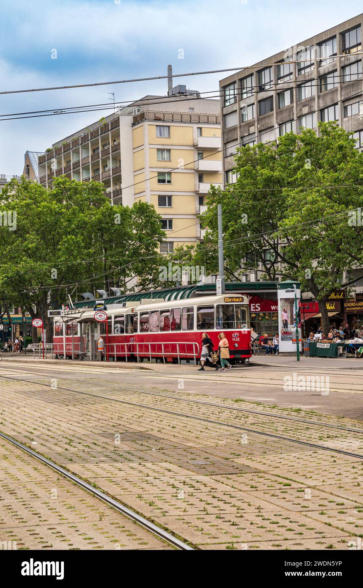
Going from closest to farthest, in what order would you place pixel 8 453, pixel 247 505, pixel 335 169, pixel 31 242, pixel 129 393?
pixel 247 505 < pixel 8 453 < pixel 129 393 < pixel 335 169 < pixel 31 242

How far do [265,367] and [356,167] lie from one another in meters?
15.7

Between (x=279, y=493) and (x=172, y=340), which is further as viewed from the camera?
(x=172, y=340)

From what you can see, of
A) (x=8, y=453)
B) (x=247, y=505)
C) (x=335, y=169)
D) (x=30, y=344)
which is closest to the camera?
(x=247, y=505)

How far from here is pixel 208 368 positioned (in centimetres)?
3331

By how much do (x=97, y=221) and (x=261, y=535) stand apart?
58.6m

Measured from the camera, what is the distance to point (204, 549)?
5.52m

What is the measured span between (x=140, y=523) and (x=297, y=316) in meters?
30.5

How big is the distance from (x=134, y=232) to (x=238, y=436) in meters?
56.3

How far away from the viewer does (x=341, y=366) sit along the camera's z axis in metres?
29.9

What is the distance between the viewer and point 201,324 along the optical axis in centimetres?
3494

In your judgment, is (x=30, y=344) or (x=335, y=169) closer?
(x=335, y=169)

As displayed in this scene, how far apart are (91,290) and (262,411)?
53576mm

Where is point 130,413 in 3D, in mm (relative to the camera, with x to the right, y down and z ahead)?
(-1014, 2378, 15555)

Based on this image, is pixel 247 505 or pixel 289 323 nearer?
pixel 247 505

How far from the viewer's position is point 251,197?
5125 cm

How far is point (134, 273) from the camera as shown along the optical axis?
223 feet

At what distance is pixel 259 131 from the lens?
225 feet

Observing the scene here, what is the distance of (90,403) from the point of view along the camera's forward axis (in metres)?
18.1

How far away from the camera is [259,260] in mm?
54438

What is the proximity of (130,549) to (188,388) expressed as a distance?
641 inches

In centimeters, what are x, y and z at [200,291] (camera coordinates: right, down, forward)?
(106, -15, 4297)
